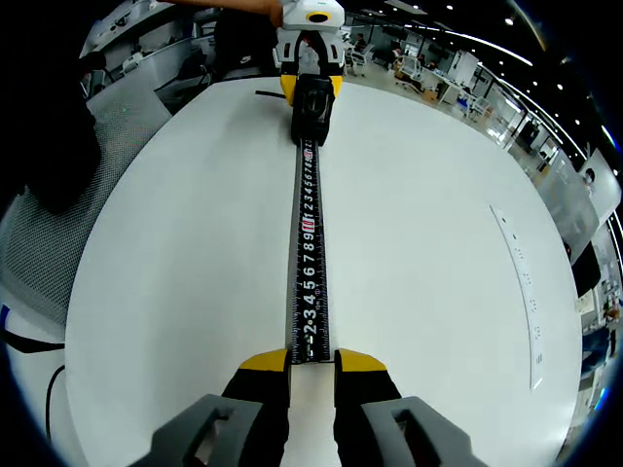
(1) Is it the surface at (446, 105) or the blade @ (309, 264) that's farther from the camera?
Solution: The surface at (446, 105)
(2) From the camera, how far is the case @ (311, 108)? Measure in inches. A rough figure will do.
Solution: 8 in
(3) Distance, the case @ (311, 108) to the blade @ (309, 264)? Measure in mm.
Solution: 185 mm
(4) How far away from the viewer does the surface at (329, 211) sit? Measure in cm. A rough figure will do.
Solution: 18 cm
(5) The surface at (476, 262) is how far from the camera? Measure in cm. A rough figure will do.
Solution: 18 cm
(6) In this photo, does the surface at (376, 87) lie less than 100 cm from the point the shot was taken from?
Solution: No
